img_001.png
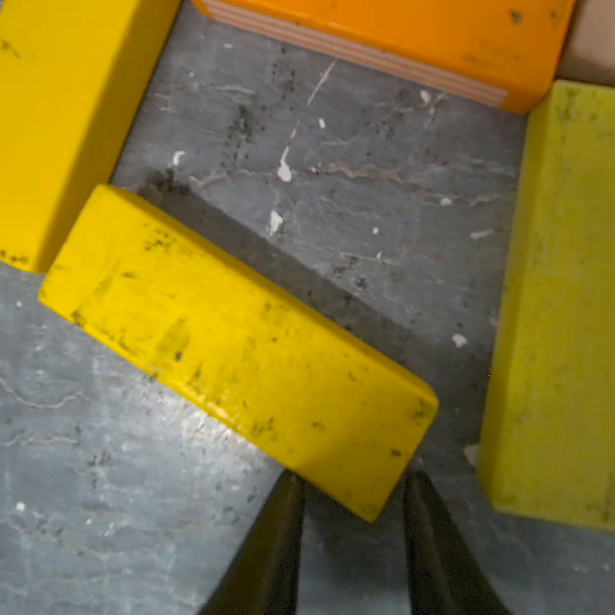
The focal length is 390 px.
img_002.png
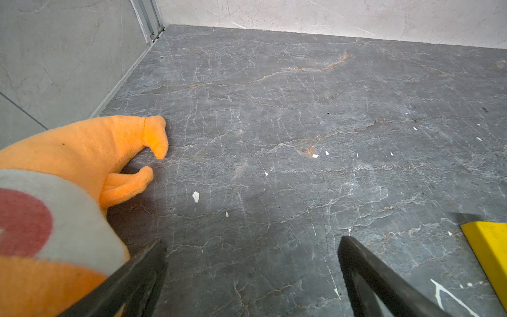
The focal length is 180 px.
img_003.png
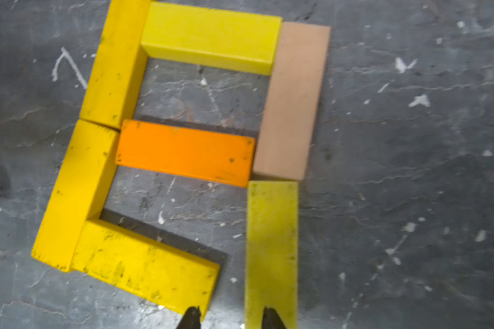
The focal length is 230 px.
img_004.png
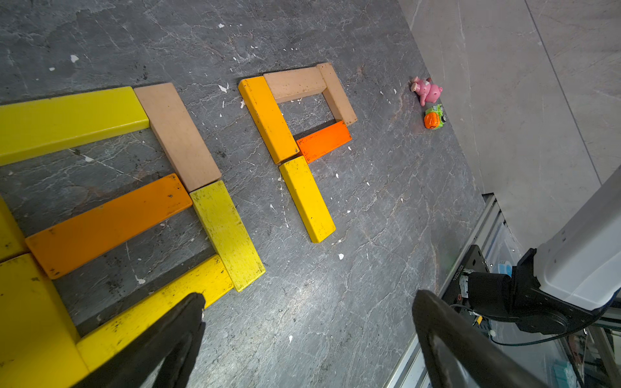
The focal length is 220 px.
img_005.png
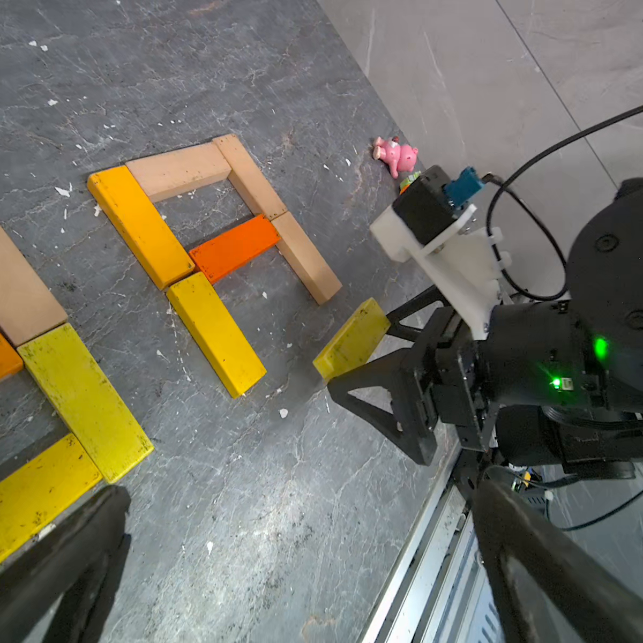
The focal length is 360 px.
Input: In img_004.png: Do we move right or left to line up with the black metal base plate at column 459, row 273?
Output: Looks like right.
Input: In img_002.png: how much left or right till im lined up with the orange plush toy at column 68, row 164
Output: That's 125 millimeters left.
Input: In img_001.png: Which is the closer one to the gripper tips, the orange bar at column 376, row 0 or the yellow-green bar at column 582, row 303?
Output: The yellow-green bar is closer.
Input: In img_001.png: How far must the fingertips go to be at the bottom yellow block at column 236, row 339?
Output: Looks like 46 millimeters.
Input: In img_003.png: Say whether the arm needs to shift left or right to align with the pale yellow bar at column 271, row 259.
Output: My answer: right.
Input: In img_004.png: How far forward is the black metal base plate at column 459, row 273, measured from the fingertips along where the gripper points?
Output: 218 millimeters.
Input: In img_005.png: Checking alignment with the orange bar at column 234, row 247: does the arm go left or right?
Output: My answer: left.
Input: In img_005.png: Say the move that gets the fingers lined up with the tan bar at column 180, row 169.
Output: That's 103 millimeters left and 48 millimeters up.
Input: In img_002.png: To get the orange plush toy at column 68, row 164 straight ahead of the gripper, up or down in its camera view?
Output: Direction: up.
